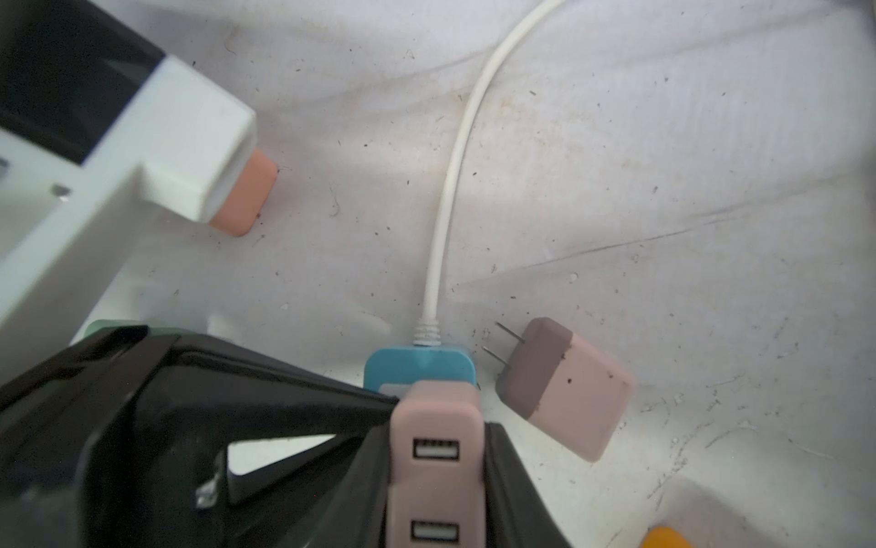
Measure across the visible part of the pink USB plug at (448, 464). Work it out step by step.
Real size ≈ 2.4 cm
Edges: (390, 464), (483, 464)
Apparent size = 483 − 390 = 93 px
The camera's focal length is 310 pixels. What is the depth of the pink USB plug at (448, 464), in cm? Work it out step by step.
Distance from the camera = focal length × real size / apparent size = 310 × 2.4 / 93 = 8.0 cm
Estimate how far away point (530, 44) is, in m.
0.188
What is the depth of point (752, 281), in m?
0.155
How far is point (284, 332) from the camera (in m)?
0.173
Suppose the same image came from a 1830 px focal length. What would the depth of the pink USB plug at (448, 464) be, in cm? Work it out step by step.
Distance from the camera = focal length × real size / apparent size = 1830 × 2.4 / 93 = 47.2 cm
